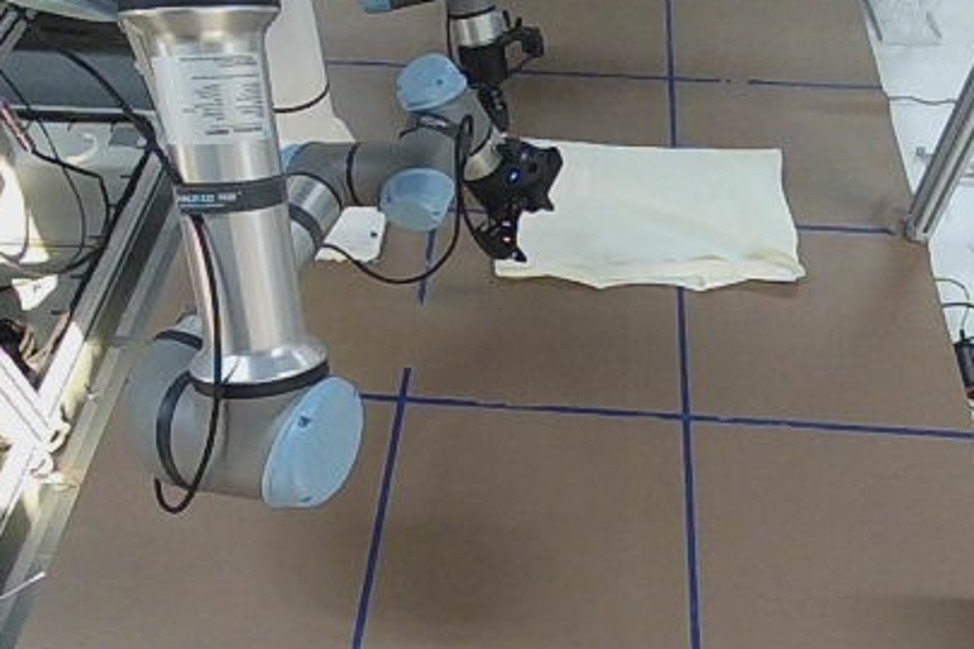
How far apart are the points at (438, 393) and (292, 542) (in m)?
0.294
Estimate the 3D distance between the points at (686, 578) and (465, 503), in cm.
29.6
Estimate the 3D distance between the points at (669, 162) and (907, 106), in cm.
63.9
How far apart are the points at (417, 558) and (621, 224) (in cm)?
67.3
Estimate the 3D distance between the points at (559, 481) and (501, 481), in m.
0.076
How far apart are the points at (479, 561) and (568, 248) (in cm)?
56.8
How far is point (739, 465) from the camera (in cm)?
119.1
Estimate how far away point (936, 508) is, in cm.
115.2
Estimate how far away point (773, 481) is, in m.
1.182
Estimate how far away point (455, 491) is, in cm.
116.9
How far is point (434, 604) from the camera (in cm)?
107.4
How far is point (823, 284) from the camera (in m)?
1.387
